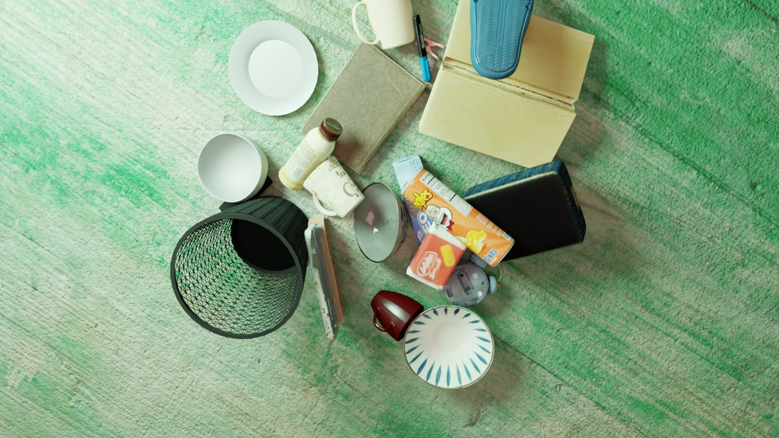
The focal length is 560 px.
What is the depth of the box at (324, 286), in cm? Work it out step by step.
Edges: (312, 217), (336, 335)
Physical span parallel to the image plane ≈ 23.2 cm
Apparent span = √((336 − 312)² + (335 − 217)²) = 120 px
Distance from the camera = focal length × physical span ÷ apparent span = 560 × 23.2 ÷ 120 = 108.3 cm
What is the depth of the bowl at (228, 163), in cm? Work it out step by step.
Edges: (196, 167), (268, 167)
Physical span parallel to the image plane ≈ 13.9 cm
Apparent span = 268 − 196 = 72 px
Distance from the camera = focal length × physical span ÷ apparent span = 560 × 13.9 ÷ 72 = 108.1 cm
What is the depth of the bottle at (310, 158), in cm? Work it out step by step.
Edges: (336, 120), (286, 187)
Physical span parallel to the image plane ≈ 15.5 cm
Apparent span = √((336 − 286)² + (187 − 120)²) = 84 px
Distance from the camera = focal length × physical span ÷ apparent span = 560 × 15.5 ÷ 84 = 103.3 cm
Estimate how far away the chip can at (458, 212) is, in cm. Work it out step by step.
Edges: (406, 185), (502, 259)
Physical span parallel to the image plane ≈ 21.6 cm
Apparent span = √((502 − 406)² + (259 − 185)²) = 121 px
Distance from the camera = focal length × physical span ÷ apparent span = 560 × 21.6 ÷ 121 = 100.0 cm
